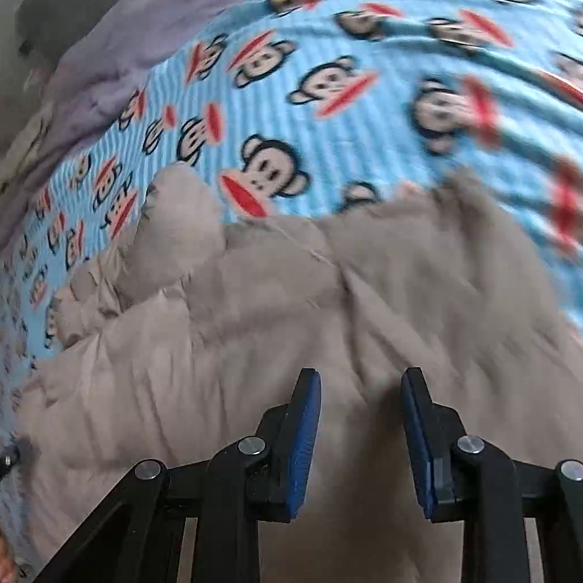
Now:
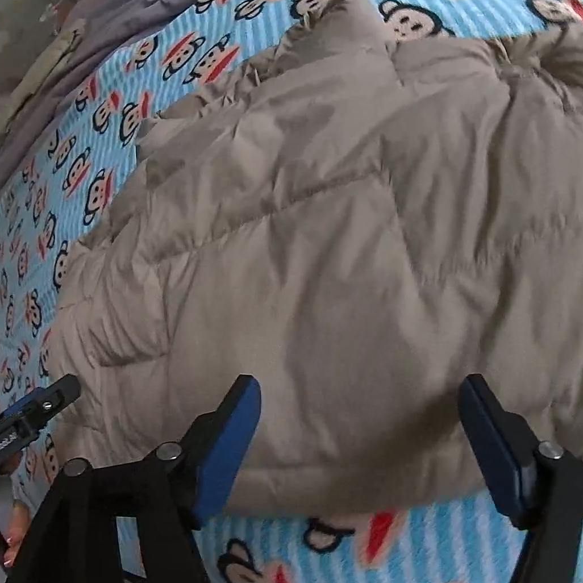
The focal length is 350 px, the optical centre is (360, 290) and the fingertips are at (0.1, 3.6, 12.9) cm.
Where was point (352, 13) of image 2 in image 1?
[155, 224]
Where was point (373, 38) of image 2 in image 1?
[182, 250]
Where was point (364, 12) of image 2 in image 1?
[173, 214]
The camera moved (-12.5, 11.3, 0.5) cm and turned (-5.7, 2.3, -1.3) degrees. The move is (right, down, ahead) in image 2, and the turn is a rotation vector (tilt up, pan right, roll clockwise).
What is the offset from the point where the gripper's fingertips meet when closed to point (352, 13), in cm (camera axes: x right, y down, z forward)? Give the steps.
In image 1: (155, 224)
Lens distortion: too large to triangulate
Depth: about 18.1 cm
Right of the camera: about -0.5 cm
Down from the camera: about -18.6 cm
From the fingertips = (right, down, depth) - fingertips = (-0.5, -18.6, 18.1) - (0.1, 3.6, 12.9) = (-0.6, -22.2, 5.2) cm
Between the fingers? no
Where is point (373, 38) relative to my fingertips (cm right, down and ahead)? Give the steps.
In image 1: (182, 250)
Lens distortion: too large to triangulate
Depth: about 18.4 cm
Right of the camera: about 0.8 cm
Down from the camera: about -16.3 cm
From the fingertips = (right, down, depth) - fingertips = (0.8, -16.3, 18.4) - (0.1, 3.6, 12.9) = (0.7, -19.9, 5.5) cm
Between the fingers? no
